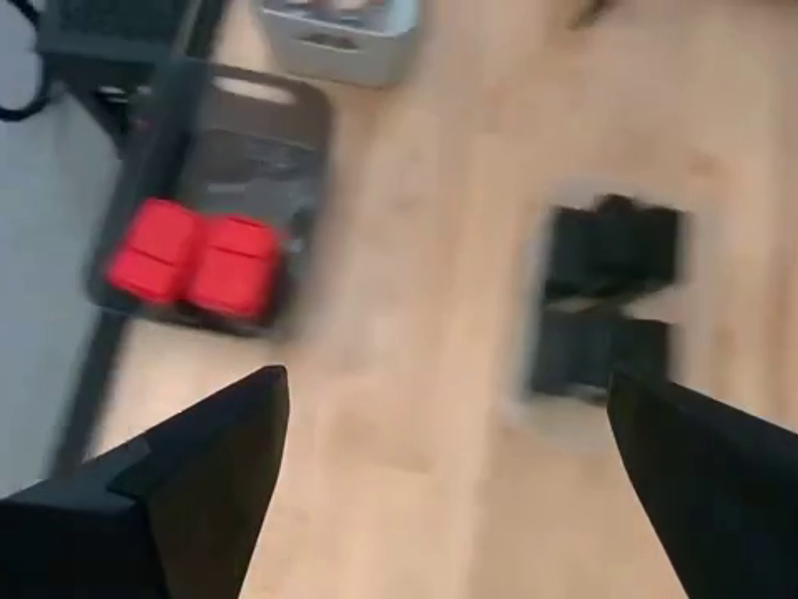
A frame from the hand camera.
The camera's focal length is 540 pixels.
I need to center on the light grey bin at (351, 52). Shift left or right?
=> left
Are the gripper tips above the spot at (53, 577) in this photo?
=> yes
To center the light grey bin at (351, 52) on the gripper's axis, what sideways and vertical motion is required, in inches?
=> left by 2.0; up by 3.9
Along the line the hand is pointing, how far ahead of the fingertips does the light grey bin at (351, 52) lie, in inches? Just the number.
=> 15.3
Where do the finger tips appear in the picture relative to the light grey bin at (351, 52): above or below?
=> below
